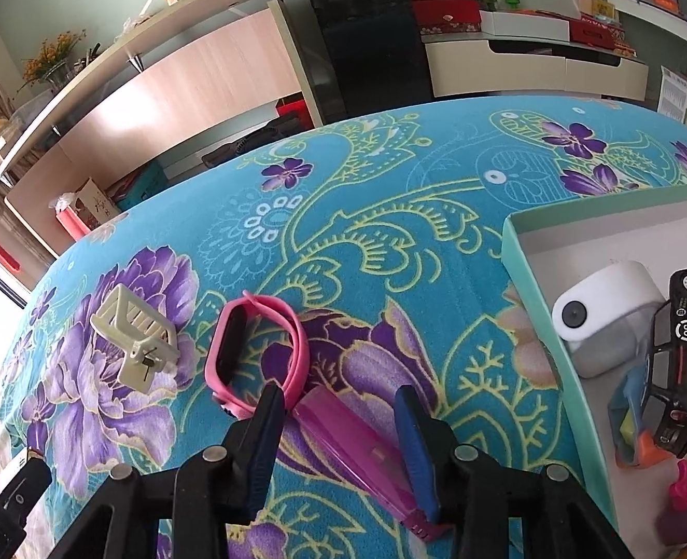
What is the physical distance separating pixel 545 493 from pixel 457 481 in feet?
0.078

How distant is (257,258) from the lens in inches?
7.51

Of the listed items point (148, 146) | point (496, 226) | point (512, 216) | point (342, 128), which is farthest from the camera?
point (148, 146)

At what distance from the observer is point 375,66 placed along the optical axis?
912 mm

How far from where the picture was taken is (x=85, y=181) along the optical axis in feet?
3.183

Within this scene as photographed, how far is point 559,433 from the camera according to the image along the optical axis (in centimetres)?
9.2

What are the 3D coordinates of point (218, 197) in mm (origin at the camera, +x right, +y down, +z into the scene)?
(-106, -72, 252)

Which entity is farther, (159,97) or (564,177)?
(159,97)

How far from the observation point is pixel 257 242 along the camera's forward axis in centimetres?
20.0

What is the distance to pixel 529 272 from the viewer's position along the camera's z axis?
0.108 meters

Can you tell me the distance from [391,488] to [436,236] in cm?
12.7

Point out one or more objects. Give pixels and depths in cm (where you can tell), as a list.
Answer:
- translucent magenta case (353, 446): 10.7 cm
- black toy car (685, 360)
- pink wristband (254, 355): 15.2 cm
- teal-rimmed tray (534, 287): 10.5 cm
- cream plastic clip (135, 339): 13.5 cm

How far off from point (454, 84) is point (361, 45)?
1.246 feet

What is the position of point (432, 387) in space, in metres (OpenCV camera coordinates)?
(0.037, 0.044, 0.122)

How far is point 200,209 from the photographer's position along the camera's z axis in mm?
252

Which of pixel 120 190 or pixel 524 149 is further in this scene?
pixel 120 190

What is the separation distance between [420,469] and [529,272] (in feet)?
0.271

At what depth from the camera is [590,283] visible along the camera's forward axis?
0.272 feet
